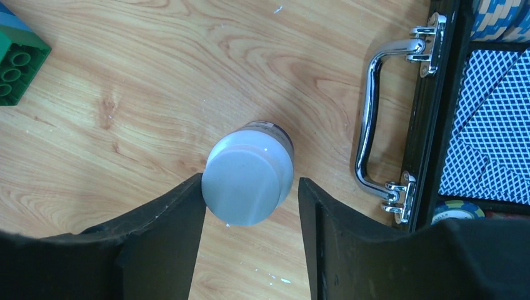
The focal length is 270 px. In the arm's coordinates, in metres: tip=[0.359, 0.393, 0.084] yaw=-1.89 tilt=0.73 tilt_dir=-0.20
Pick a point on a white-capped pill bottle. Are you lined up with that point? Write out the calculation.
White-capped pill bottle: at (249, 178)
Going straight down, the gripper lands at: (251, 180)
Gap right in the picture ~ 0.003 m
Gap up in the picture ~ 0.008 m
Picture right, in the arm's axes = (cos(yaw), sin(yaw)) = (cos(-1.89), sin(-1.89)) = (-0.314, -0.949)
Picture up, in the arm's axes = (-sin(yaw), cos(yaw)) = (0.949, -0.314)
Move = gap right * picture right + gap up * picture up = 0.003 * (-0.314, -0.949) + 0.008 * (0.949, -0.314) = (0.007, -0.005) m
Target = tip + move = (0.359, 0.393) + (0.007, -0.005) = (0.366, 0.388) m
Length of the move = sqrt(0.007**2 + (-0.005)**2) = 0.009 m
Lined up (within 0.02 m)? 0.009 < 0.02, so yes
